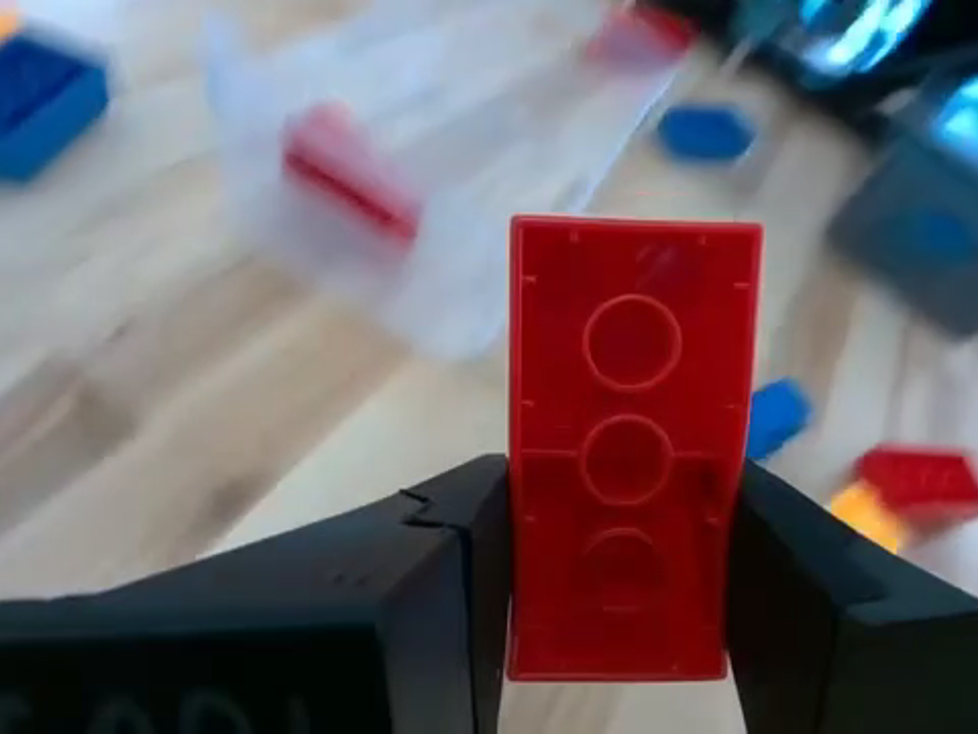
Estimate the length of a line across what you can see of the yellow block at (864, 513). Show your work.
Physical size: about 3.4 cm
Edge pixels: (843, 492), (899, 548)
Size in the image = sqrt((899 - 843)^2 + (548 - 492)^2) = 79 px
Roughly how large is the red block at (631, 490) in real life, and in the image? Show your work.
Physical size: about 6.6 cm
Edge pixels: (629, 679), (636, 220)
Size in the image = sqrt((636 - 629)^2 + (679 - 220)^2) = 459 px
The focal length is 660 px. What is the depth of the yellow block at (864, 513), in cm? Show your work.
Distance from the camera = focal length * physical size / size in the image = 660 * 3.4 / 79 = 28.4 cm
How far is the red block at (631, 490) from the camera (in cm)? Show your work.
Distance from the camera = focal length * physical size / size in the image = 660 * 6.6 / 459 = 9.5 cm
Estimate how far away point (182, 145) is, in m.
0.290
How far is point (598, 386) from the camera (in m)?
0.091
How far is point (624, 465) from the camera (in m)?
0.093
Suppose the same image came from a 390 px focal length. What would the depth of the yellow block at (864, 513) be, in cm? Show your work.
Distance from the camera = focal length * physical size / size in the image = 390 * 3.4 / 79 = 16.8 cm
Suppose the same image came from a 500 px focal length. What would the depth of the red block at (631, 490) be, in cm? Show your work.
Distance from the camera = focal length * physical size / size in the image = 500 * 6.6 / 459 = 7.2 cm
